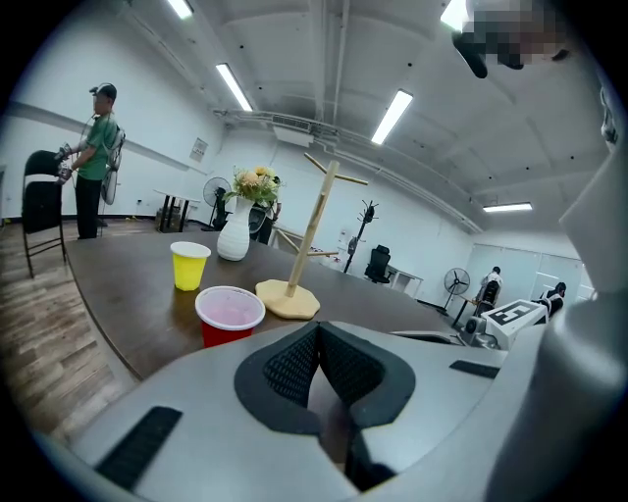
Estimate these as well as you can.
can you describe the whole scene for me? a gripper is reaching over a dark table that has two cups, a vase of flowers and a wooden rack on it. behind it is a big white room with strip lights on the ceiling, some fans and a few people. someone in a cap is standing by a black chair on the left.
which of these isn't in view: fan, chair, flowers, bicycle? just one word bicycle
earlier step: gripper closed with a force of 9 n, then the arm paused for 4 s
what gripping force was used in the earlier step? 9 n
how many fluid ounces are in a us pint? there are 16 us fluid ounces in a us pint.
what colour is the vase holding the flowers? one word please white
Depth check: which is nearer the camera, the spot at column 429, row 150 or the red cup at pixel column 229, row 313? The red cup at pixel column 229, row 313
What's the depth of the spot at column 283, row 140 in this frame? Approximately 3.14 m
